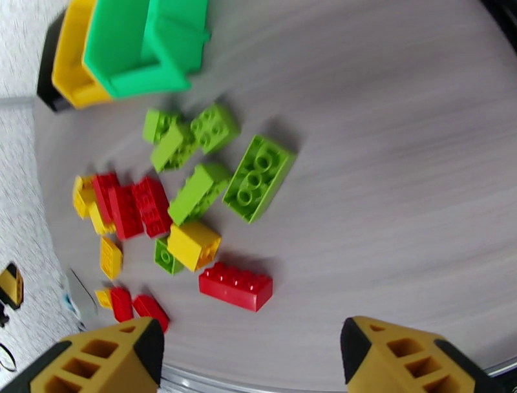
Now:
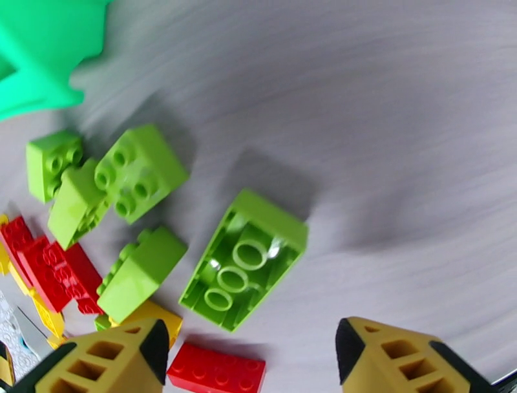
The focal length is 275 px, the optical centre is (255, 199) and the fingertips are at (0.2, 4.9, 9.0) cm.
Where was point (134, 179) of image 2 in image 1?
[211, 126]
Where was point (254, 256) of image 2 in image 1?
[265, 163]
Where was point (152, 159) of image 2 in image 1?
[222, 116]
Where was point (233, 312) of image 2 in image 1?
[251, 206]
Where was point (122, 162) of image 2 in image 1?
[207, 118]
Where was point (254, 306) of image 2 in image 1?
[262, 197]
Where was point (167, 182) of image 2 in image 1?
[228, 128]
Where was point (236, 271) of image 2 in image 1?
[255, 174]
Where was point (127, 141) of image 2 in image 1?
[211, 108]
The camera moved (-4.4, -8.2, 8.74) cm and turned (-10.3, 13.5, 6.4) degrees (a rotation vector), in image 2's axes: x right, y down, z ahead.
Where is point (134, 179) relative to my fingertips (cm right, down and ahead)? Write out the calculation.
Match in image 1: (211, 126)
Lens distortion: small
Without the rotation = (211, 126) rotated by (10.3, -13.5, -6.4) degrees = (122, 72)
Disparity in y = 72 − 179 = -107 px
Pixels from centre = 72 − 199 = -127 px
Depth = (focal length × move down − pixels from centre × move ahead) / disparity = (275 × (-8.2) − (-127) × 8.74) / (-107) = (-2255 − (-1109.98)) / (-107) = -1145.02 / (-107) = 10.7 cm
Right of the camera ≈ -5.1 cm
Down from the camera ≈ -0.8 cm
From the fingertips = (right, down, depth) − fingertips = (-5.1, -0.8, 10.7) − (0.2, 4.9, 9.0) = (-5.3, -5.7, 1.7) cm
Would the fingertips close on that exact spot? no
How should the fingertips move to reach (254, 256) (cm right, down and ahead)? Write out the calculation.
Match in image 1: (265, 163)
Lens distortion: small
Without the rotation = (265, 163) rotated by (10.3, -13.5, -6.4) degrees = (191, 112)
Disparity in y = 112 − 256 = -144 px
Pixels from centre = 112 − 199 = -87 px
Depth = (focal length × move down − pixels from centre × move ahead) / disparity = (275 × (-8.2) − (-87) × 8.74) / (-144) = (-2255 − (-760.38)) / (-144) = -1494.62 / (-144) = 10.4 cm
Right of the camera = (x − centre x) × depth / focal length = (254 − 255) × 10.4 / 275 = 0.0 cm
Down from the camera = (y − centre y) × depth / focal length = (256 − 199) × 10.4 / 275 = 2.2 cm
From the fingertips = (right, down, depth) − fingertips = (0.0, 2.2, 10.4) − (0.2, 4.9, 9.0) = (-0.2, -2.7, 1.4) cm
Would the fingertips close on that exact spot? no
